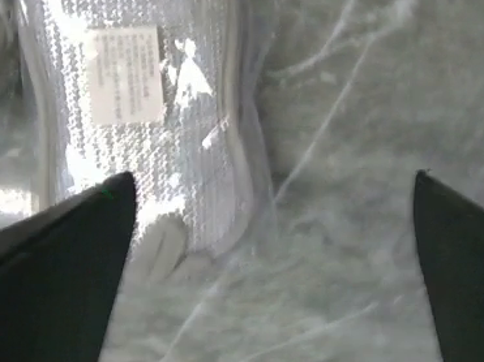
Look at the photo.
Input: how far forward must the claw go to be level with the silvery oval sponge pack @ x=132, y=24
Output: 87mm
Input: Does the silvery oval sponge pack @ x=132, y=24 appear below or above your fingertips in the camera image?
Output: Above
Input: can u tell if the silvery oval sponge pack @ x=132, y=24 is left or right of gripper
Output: Left
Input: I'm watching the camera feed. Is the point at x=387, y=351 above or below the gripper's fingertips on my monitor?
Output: Below
